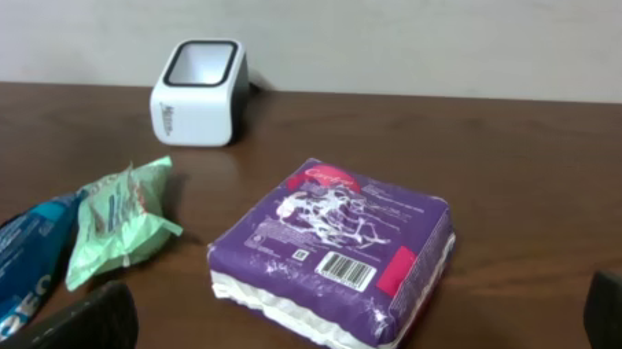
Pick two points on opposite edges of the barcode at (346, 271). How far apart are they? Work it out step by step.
Actual size ≈ 3.0 cm
Endpoints: (322, 261), (369, 280)
Apparent size = √((369 − 322)² + (280 − 261)²) = 51 px
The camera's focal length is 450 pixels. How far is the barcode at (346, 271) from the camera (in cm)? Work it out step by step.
Depth = focal length × actual size ÷ apparent size = 450 × 3.0 ÷ 51 = 26.5 cm
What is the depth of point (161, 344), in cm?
28.4
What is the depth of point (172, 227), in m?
0.328
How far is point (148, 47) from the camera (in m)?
0.612
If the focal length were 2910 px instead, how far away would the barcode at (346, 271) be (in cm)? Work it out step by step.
Depth = focal length × actual size ÷ apparent size = 2910 × 3.0 ÷ 51 = 171.2 cm
